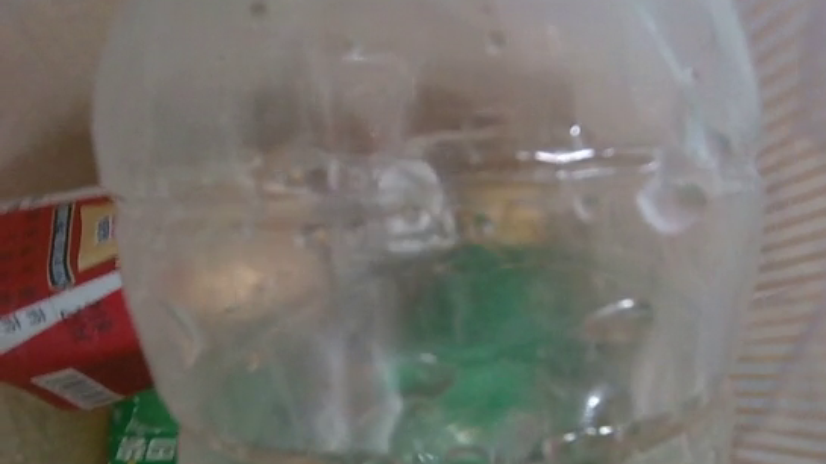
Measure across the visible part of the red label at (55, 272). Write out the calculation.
Physical size: about 6.4 cm
Edges: (42, 199), (81, 409)
Size in the image = sqrt((81 - 42)^2 + (409 - 199)^2) = 214 px
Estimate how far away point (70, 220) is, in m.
0.161
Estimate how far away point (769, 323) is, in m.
0.172
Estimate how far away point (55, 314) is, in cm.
15.7
